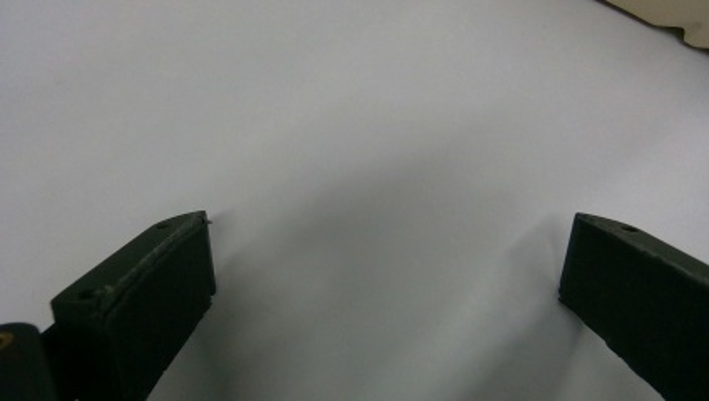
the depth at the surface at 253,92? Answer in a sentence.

In this image, the depth of the surface at 253,92 is roughly 13.8 cm.

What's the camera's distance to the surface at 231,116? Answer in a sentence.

The depth of the surface at 231,116 is 13.3 cm.

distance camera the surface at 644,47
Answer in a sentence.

The surface at 644,47 has a depth from the camera of 14.8 cm.

